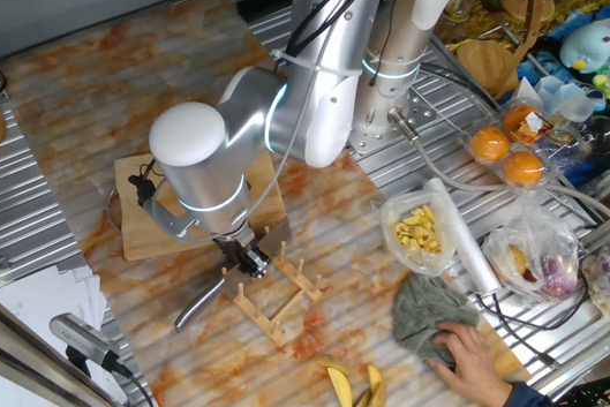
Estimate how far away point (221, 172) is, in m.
0.674
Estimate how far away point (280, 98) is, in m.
0.670
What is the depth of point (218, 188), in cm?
69.0
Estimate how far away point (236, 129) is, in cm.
65.2
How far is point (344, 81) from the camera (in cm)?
63.4
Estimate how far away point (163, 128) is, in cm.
60.7
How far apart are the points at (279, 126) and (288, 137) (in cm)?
1.9
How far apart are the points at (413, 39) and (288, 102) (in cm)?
45.5
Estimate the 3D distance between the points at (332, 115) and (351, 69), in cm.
5.8
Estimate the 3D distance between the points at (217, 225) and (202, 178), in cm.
12.2
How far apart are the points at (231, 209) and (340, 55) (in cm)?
25.7
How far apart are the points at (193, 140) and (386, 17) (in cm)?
55.8
